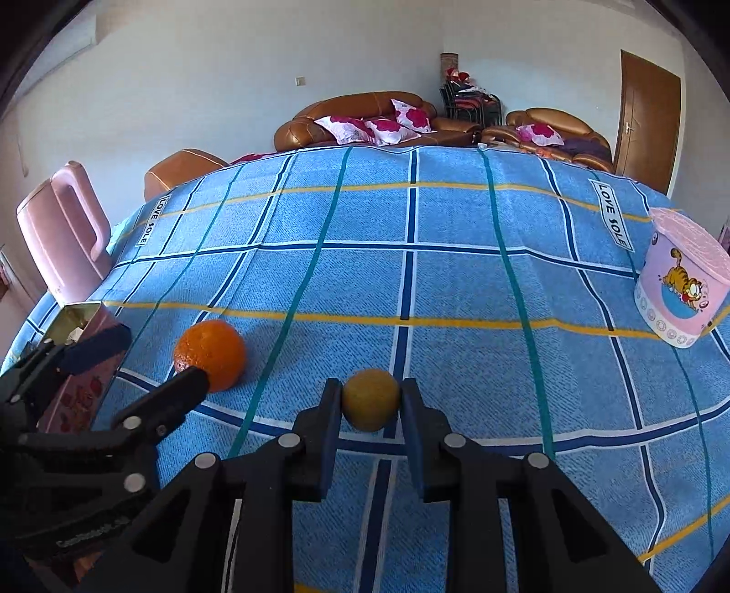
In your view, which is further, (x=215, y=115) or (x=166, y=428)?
(x=215, y=115)

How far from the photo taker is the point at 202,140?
1.629m

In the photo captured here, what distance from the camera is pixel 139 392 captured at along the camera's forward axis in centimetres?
15.0

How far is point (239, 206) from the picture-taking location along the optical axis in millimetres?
288

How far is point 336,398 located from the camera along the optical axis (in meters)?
0.103

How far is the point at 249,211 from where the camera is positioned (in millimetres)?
280

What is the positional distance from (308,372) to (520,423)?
0.118 metres

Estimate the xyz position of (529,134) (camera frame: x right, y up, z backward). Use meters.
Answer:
(1.709, 1.907, -2.150)

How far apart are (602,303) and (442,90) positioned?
158.69 inches

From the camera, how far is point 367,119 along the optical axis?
6.945 ft

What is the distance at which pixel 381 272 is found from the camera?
0.679 ft

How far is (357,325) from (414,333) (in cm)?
3.6

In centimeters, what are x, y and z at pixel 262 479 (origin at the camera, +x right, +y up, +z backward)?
(-2.7, -4.2, -5.8)

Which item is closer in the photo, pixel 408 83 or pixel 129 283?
pixel 129 283

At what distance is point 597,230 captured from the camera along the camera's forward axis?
20.3 centimetres

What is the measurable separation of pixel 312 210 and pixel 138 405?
0.761ft

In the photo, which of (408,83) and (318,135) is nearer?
(318,135)

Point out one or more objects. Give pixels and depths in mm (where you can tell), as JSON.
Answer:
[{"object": "open pink tin", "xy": [82, 387]}, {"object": "pink jug", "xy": [63, 229]}, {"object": "pink cartoon-cat cup", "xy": [683, 283]}, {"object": "small yellow-brown round fruit", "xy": [370, 400], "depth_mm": 106}, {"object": "large orange", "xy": [211, 353], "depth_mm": 136}]
